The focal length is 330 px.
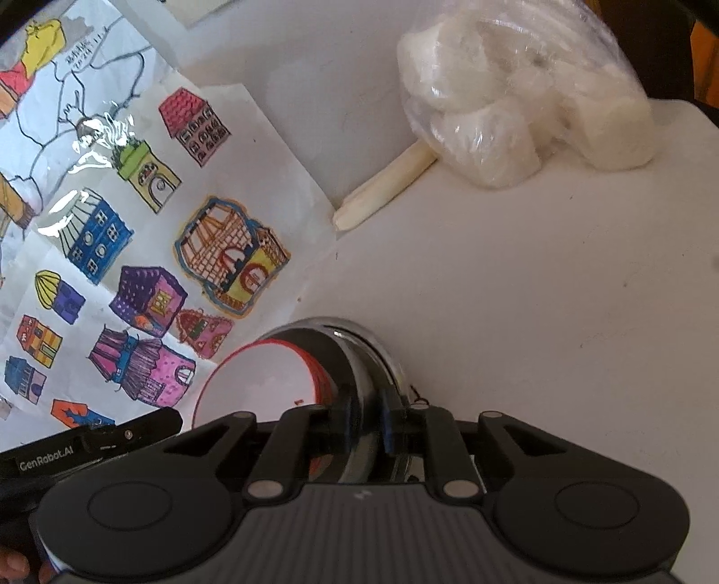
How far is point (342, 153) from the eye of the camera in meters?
0.284

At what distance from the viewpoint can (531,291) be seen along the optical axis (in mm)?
194

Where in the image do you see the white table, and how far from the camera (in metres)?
(539,288), 0.193 metres

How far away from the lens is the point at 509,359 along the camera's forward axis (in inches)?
7.16

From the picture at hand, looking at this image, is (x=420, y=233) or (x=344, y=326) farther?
(x=420, y=233)

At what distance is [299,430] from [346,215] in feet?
0.809

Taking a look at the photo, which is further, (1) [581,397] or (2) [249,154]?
(2) [249,154]

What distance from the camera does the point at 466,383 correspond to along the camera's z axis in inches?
7.41

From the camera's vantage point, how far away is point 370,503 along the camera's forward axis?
52 mm

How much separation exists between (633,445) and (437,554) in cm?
15.4

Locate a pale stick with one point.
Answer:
[387, 184]

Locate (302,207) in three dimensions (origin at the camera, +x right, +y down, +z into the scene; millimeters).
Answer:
(-55, -94, 287)

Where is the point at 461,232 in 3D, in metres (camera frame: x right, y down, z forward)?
(0.076, -0.061, 0.246)

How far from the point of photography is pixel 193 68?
176 millimetres

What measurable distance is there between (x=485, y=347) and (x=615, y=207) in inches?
5.87

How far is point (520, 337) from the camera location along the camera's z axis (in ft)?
0.605

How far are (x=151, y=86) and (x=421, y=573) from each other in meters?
0.292

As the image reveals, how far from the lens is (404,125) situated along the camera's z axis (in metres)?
0.297

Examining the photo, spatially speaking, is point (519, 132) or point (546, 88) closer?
point (546, 88)
